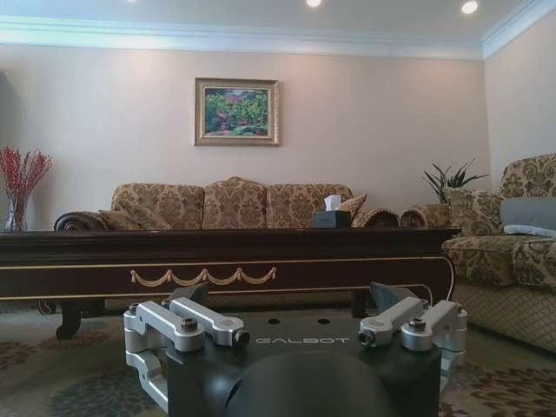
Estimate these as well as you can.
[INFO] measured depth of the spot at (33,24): 3.09 metres.
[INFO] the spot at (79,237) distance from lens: 1.00 metres.
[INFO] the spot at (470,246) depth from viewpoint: 1.59 metres.
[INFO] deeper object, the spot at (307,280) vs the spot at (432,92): The spot at (432,92).
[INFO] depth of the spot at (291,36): 3.34 metres.
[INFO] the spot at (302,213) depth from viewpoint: 2.86 metres.
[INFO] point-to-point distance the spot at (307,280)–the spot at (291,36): 2.97 metres.
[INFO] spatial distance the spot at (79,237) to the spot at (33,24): 3.19 metres.
